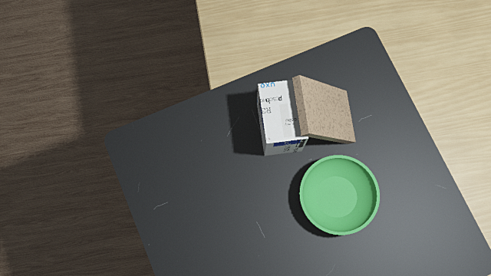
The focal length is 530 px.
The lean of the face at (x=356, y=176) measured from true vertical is 48 degrees.
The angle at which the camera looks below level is 77 degrees.
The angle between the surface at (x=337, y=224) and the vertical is 48 degrees.
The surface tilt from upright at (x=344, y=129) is 39 degrees.
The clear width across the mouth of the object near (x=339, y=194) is 10.7 cm.
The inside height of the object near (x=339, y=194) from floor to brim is 2.9 cm.
